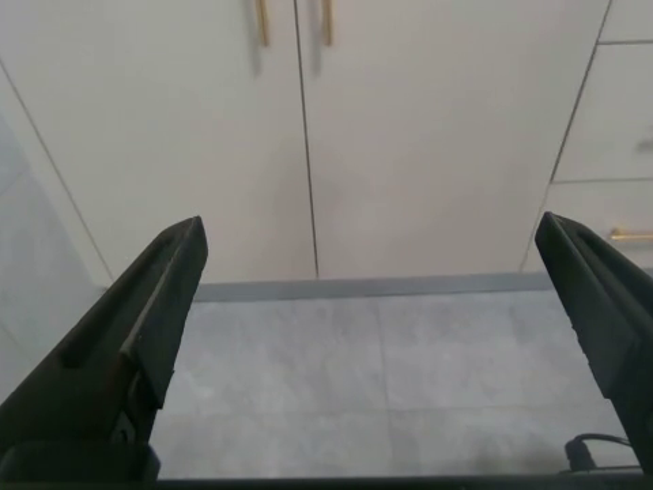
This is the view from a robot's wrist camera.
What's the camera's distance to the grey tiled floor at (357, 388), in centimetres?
About 84.0 centimetres
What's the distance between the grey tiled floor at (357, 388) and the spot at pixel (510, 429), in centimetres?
About 28.4 centimetres
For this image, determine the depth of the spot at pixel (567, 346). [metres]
About 0.900 metres
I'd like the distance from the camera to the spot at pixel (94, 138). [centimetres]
About 69.7 centimetres
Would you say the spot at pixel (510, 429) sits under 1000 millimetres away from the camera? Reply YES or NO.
YES
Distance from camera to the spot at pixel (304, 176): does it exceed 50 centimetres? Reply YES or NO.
YES
